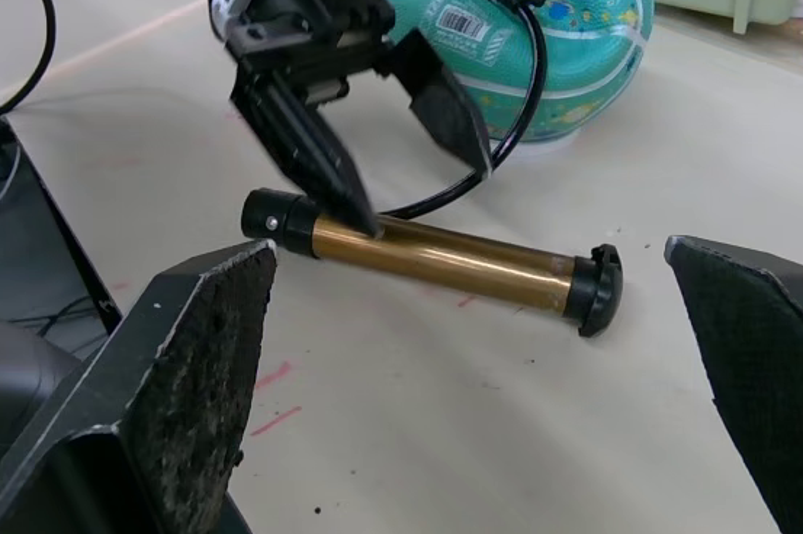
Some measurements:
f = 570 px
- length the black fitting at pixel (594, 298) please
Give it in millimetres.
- 44 millimetres.
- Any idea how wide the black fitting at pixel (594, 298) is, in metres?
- 0.022 metres.
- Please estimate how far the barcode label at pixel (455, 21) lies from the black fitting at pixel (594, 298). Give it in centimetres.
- 17.2 centimetres.
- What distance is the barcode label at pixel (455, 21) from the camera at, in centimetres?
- 32.0 centimetres.
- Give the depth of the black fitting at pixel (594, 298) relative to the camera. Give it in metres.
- 0.253 metres.
